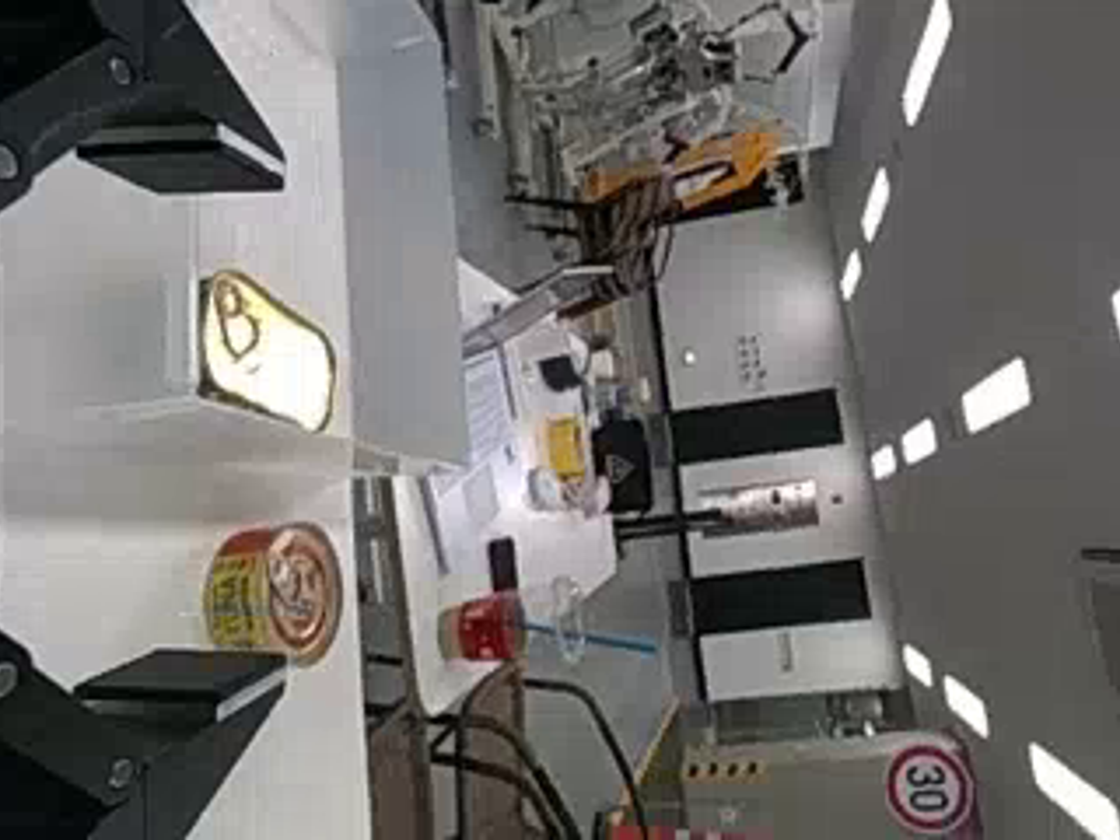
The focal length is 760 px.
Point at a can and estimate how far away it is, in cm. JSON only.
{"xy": [271, 593], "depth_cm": 37.5}
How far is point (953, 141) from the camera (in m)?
4.80
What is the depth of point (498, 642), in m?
0.86
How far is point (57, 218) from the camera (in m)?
0.27
